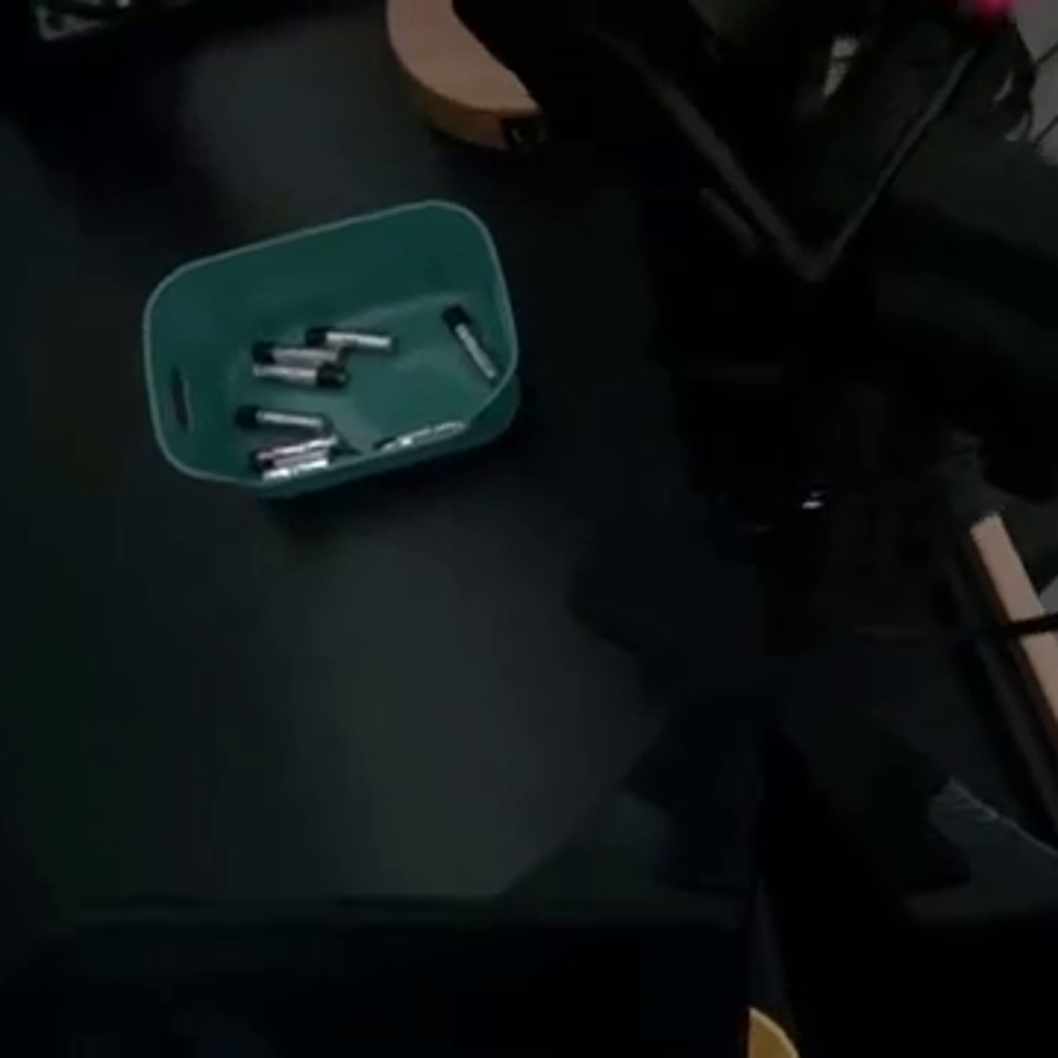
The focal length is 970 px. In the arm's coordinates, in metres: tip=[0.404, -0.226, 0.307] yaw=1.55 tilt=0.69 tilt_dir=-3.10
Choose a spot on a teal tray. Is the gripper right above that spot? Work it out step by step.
Teal tray: pixel (368, 274)
Where the gripper would land: (715, 818)
Gap right in the image: about -0.157 m
Gap up in the image: about 0.243 m
Image right, in the arm's axes = (cos(yaw), sin(yaw)) = (cos(1.55), sin(1.55)) = (0.021, 1.000)
Image up, in the arm's axes = (-sin(yaw), cos(yaw)) = (-1.000, 0.021)
Move = gap right * image right + gap up * image up = -0.157 * (0.021, 1.000) + 0.243 * (-1.000, 0.021) = (-0.246, -0.152) m
New position = tip + move = (0.404, -0.226) + (-0.246, -0.152) = (0.158, -0.378) m
Length of the move = sqrt((-0.246)^2 + (-0.152)^2) = 0.289 m
Lined up (within 0.02 m)? 0.289 >= 0.02, so no
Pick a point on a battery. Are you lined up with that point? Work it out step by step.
Battery: pixel (454, 318)
Where the gripper would land: (715, 818)
Gap right in the image: about -0.121 m
Gap up in the image: about 0.230 m
Image right, in the arm's axes = (cos(yaw), sin(yaw)) = (cos(1.55), sin(1.55)) = (0.021, 1.000)
Image up, in the arm's axes = (-sin(yaw), cos(yaw)) = (-1.000, 0.021)
Move = gap right * image right + gap up * image up = -0.121 * (0.021, 1.000) + 0.230 * (-1.000, 0.021) = (-0.233, -0.116) m
New position = tip + move = (0.404, -0.226) + (-0.233, -0.116) = (0.171, -0.342) m
Length of the move = sqrt((-0.233)^2 + (-0.116)^2) = 0.260 m
Lined up (within 0.02 m)? 0.260 >= 0.02, so no
